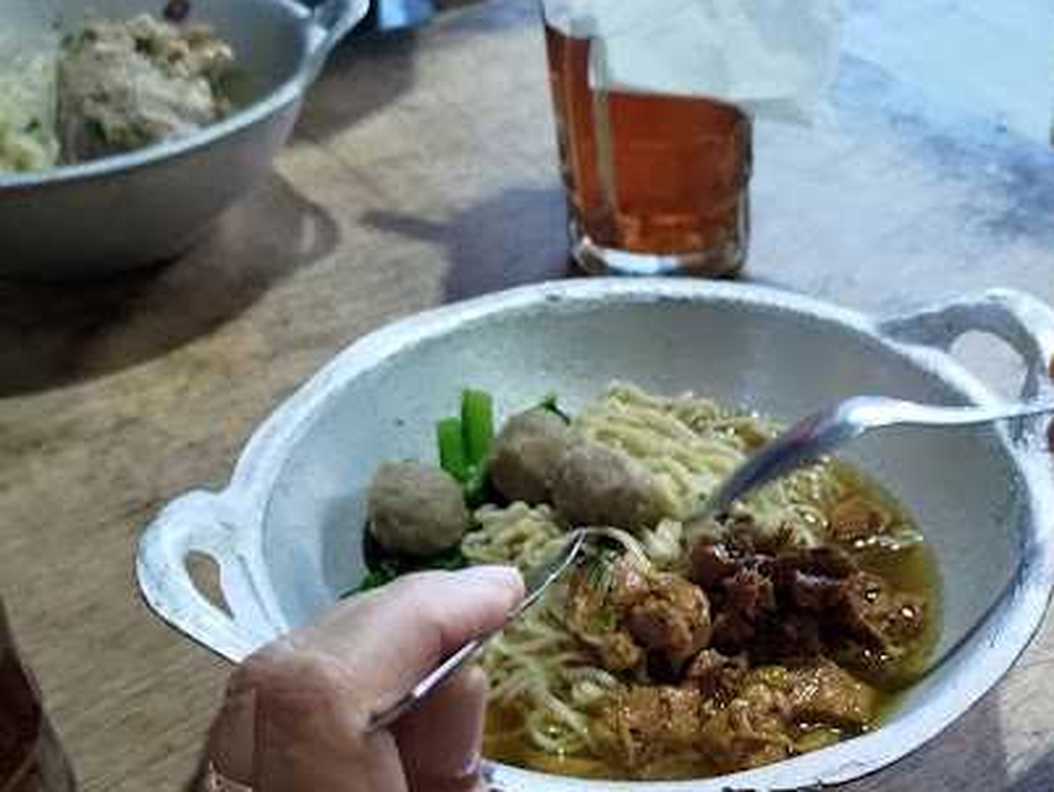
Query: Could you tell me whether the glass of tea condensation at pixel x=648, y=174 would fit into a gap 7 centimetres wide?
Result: Yep
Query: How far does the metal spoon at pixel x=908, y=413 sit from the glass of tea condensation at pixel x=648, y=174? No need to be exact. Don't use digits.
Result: Seventeen centimetres
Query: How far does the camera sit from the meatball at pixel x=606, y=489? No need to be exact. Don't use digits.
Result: Forty-nine centimetres
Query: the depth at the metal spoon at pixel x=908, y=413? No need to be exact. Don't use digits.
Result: Forty-seven centimetres
